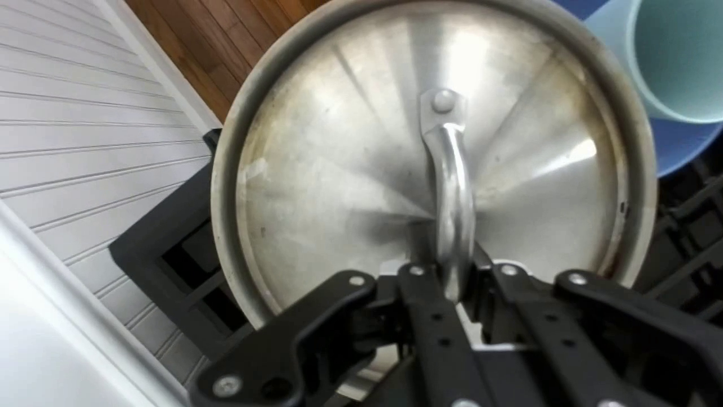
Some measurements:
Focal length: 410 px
<question>Distance of the spot at pixel (x=528, y=306) from the lens? Answer in a sentence.</question>
<answer>The depth is 4.0 inches.</answer>
<question>Depth of the spot at pixel (x=702, y=136) from the viewer? Tell me briefly.</question>
<answer>About 11.2 inches from the camera.</answer>
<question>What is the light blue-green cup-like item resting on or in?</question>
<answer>A darker blue round dish</answer>
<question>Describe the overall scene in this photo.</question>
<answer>A black gripper reaches toward the arched handle of a round, shiny metal lid that shows some brownish staining. Around it are a black rack, a pale blue-green cup-like item and a blue dish. White grooved paneling and a patch of brown wood can be seen on the left side.</answer>
<question>Camera-to-point @ (x=452, y=254) range? Tell me briefly.</question>
<answer>Somewhere near 5.5 inches.</answer>
<question>From the camera, how far is the spot at pixel (x=310, y=92)? Answer in a sentence.</question>
<answer>The depth is 7.1 inches.</answer>
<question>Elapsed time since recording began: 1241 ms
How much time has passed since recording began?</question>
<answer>1241 ms have passed since recording began.</answer>
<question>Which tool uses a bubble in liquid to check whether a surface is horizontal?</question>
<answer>A spirit level</answer>
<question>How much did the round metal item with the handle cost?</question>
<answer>I can't tell its price from the photo.</answer>
